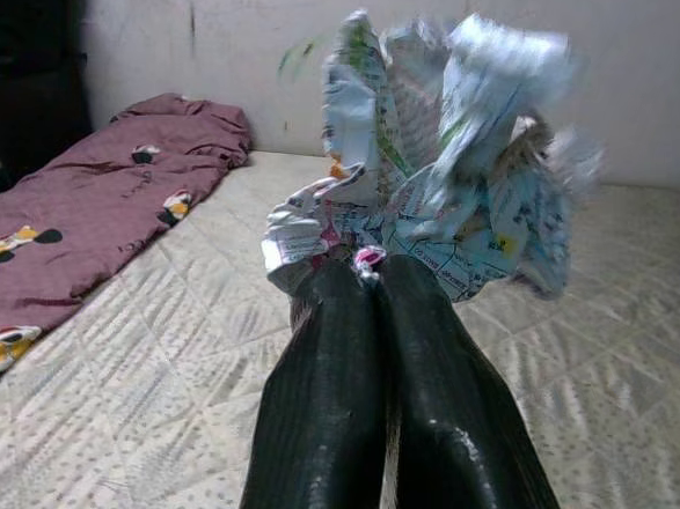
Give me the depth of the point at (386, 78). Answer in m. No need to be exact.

0.12 m.

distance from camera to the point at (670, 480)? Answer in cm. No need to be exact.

55 cm.

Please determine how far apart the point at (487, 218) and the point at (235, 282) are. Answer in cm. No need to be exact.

75 cm.

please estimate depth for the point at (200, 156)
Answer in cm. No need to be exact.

123 cm.

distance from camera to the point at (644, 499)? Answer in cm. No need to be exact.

52 cm.

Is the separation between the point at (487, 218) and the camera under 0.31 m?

Yes.

